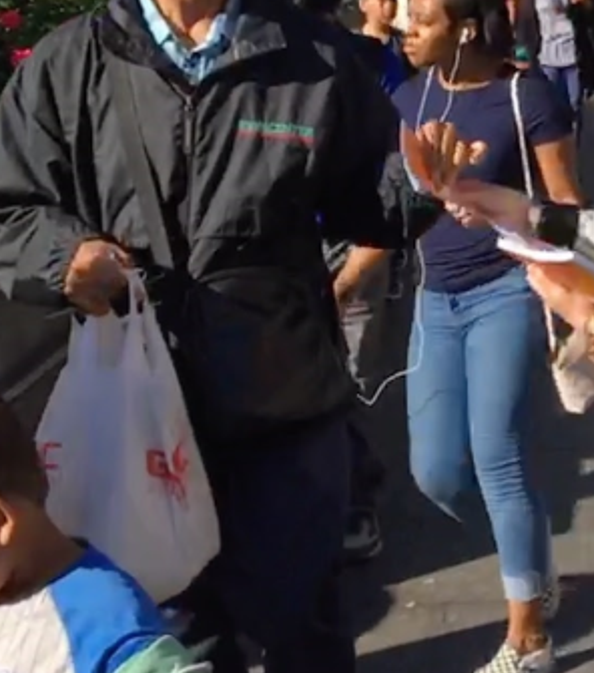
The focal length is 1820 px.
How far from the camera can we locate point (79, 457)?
308 cm

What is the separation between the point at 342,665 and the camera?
348cm

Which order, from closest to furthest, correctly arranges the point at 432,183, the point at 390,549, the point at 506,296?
the point at 432,183 < the point at 506,296 < the point at 390,549

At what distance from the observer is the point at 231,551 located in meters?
3.39

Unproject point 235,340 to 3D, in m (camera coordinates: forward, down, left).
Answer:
(3.28, 0.01, 0.11)

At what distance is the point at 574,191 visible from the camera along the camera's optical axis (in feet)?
15.5

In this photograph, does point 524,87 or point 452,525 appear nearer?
point 524,87

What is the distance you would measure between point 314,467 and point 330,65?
29.1 inches

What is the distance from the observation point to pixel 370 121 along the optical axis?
11.0ft

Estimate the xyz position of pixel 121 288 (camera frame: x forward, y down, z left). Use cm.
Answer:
(309, -8, 29)

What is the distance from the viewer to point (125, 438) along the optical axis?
306 centimetres

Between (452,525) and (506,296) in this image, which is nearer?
(506,296)

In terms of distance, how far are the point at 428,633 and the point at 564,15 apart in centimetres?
893

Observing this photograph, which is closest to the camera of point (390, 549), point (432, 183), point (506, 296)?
point (432, 183)

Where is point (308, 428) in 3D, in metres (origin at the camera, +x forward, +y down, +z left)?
(3.37, 0.17, -0.02)

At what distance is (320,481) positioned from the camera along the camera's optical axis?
339 cm

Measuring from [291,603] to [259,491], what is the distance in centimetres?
21

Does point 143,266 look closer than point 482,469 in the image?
Yes

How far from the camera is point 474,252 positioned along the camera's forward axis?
4608 mm

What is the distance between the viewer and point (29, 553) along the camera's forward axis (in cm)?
250

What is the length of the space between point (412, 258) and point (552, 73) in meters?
5.87

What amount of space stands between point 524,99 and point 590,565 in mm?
1599

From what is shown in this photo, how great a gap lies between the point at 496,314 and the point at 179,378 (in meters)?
1.51
